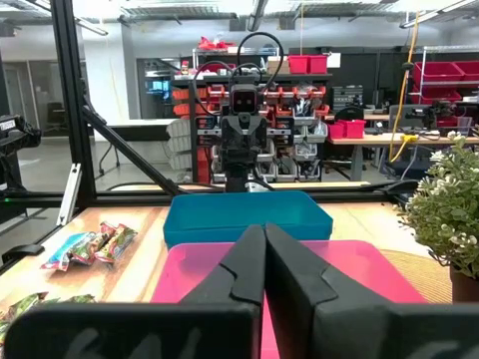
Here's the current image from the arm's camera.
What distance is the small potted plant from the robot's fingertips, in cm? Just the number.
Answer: 26.0
